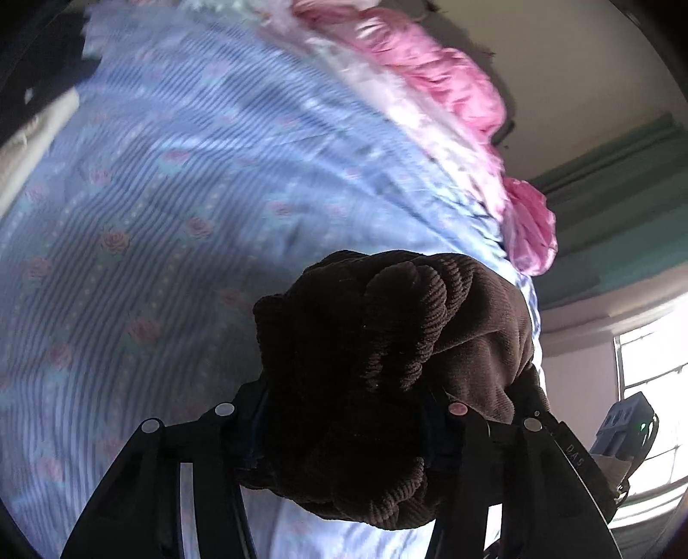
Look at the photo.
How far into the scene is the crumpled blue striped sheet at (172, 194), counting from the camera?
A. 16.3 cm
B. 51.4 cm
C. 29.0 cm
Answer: A
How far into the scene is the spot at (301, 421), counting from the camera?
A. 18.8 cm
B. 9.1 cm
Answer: B
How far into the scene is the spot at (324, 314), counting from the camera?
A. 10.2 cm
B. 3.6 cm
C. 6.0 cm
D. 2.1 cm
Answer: A
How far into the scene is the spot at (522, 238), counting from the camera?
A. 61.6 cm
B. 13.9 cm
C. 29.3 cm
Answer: A
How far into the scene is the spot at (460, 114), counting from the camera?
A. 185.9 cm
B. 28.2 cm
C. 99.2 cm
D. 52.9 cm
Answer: D
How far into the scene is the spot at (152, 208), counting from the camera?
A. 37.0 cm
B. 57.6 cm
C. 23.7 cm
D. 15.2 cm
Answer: D
